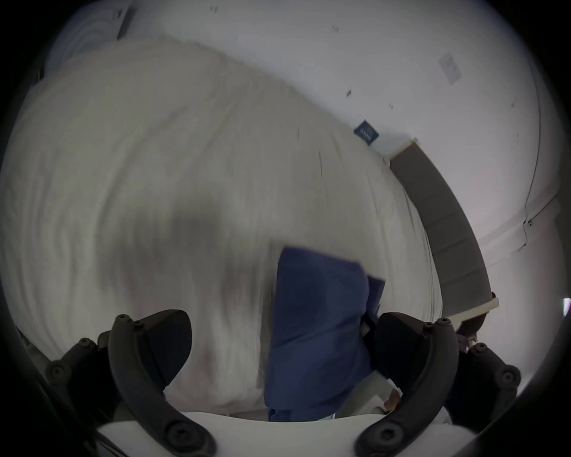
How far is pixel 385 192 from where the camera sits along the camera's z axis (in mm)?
593

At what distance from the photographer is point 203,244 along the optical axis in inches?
5.67

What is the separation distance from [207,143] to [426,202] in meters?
1.061

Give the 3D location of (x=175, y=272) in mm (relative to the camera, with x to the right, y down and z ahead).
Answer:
(-92, 36, 119)

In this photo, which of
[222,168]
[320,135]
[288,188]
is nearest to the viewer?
[222,168]

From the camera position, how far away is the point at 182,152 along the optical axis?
0.163 m

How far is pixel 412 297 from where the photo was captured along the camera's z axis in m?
0.401

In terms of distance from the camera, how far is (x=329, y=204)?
300 mm

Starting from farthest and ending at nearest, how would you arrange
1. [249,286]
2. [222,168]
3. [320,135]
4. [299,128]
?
[320,135] > [299,128] > [222,168] > [249,286]

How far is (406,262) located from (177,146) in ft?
2.094

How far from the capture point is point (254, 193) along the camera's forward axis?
0.206 metres

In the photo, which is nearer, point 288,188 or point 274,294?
point 274,294

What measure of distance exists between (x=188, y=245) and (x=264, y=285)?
8.4cm

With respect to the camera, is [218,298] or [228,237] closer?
[218,298]

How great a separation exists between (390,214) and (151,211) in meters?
0.631

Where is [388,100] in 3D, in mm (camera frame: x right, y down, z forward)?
(672, -843, 757)

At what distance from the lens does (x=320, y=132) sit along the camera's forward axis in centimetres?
44.7

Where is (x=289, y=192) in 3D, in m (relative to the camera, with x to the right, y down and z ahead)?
(0.005, -0.054, 0.246)

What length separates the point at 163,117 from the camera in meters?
0.161

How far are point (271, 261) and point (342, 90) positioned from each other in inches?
43.93

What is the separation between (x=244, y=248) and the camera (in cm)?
16.9

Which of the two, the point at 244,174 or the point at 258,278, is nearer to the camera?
the point at 258,278

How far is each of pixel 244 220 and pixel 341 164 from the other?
0.353m
